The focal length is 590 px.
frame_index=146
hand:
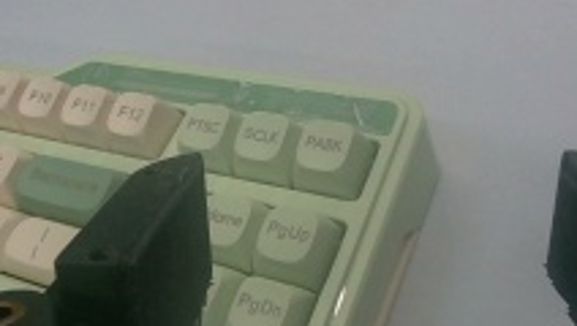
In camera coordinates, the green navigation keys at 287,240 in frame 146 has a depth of 0.145 metres.
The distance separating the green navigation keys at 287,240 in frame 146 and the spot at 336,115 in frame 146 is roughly 0.046 metres.
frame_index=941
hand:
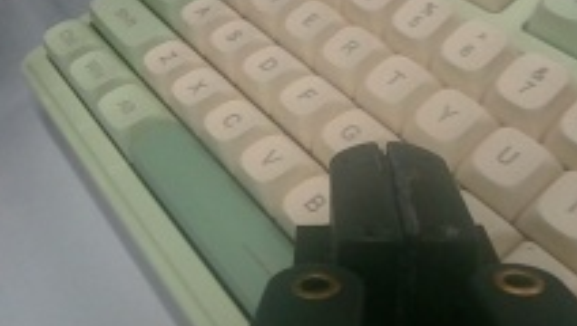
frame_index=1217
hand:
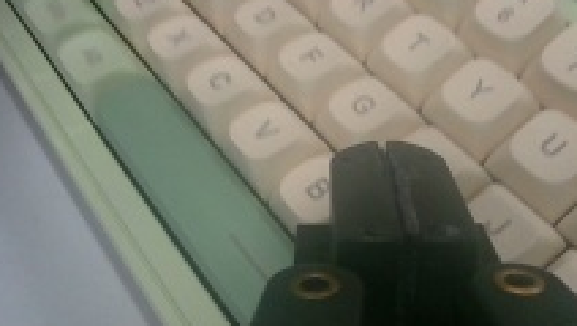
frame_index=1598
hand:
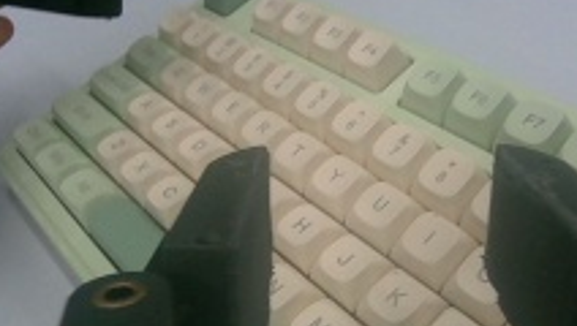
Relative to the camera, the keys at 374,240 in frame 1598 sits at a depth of 0.166 metres.
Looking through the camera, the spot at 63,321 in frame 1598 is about 0.070 metres away.
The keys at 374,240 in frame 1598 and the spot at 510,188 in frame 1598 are 0.077 metres apart.
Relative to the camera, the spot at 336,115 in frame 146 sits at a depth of 0.174 metres.
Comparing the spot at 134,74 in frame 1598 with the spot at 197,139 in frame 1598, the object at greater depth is the spot at 134,74 in frame 1598.
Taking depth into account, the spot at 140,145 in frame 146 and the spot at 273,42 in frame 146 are 0.096 metres apart.
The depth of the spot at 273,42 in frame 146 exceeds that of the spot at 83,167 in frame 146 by 0.078 metres.
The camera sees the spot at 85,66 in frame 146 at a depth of 0.220 metres.
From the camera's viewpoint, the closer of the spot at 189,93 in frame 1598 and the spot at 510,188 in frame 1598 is the spot at 510,188 in frame 1598.
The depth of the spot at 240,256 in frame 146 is 0.149 metres.
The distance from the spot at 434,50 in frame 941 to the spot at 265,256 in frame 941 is 0.070 metres.
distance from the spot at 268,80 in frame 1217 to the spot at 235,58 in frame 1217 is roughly 0.009 metres
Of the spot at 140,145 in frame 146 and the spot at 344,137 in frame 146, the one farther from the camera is the spot at 140,145 in frame 146.
